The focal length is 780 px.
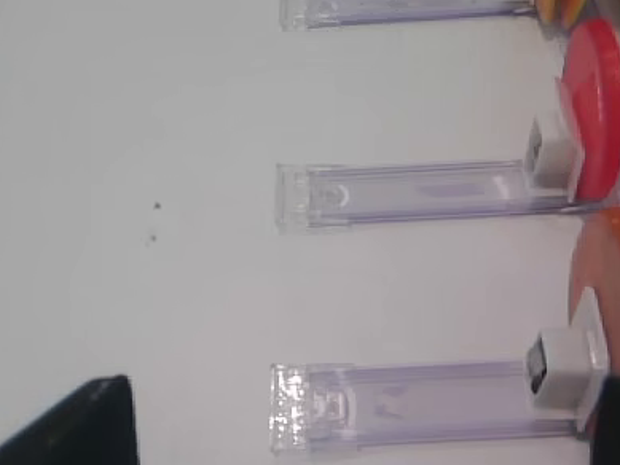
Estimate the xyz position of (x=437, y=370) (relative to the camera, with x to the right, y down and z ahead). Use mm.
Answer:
(55, 59, 334)

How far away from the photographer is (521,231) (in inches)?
14.66

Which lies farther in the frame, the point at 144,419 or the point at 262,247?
the point at 262,247

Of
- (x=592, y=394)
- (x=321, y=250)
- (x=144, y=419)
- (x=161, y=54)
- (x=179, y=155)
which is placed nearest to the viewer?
(x=592, y=394)

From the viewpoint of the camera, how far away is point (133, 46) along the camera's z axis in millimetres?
477

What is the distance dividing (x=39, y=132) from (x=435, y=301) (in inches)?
9.43

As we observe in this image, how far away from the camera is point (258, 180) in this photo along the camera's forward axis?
16.00 inches

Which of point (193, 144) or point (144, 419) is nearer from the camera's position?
point (144, 419)

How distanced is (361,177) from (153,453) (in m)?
0.167

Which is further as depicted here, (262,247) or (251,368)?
(262,247)

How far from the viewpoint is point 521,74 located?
435mm

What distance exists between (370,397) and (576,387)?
0.086m

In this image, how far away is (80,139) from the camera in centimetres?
43.5

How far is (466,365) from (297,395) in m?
0.074

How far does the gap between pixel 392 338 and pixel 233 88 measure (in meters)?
0.184

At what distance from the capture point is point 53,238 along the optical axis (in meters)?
0.397

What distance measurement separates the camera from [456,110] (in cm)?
42.3

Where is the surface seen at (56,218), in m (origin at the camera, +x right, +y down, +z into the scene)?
(-0.127, -0.007, 0.403)

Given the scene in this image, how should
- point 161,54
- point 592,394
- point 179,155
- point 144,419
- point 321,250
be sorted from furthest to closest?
1. point 161,54
2. point 179,155
3. point 321,250
4. point 144,419
5. point 592,394

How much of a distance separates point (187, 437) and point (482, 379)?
126 mm

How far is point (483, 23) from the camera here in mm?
462

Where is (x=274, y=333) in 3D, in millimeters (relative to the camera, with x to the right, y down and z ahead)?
(-16, 45, 353)

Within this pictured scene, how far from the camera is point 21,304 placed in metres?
0.375
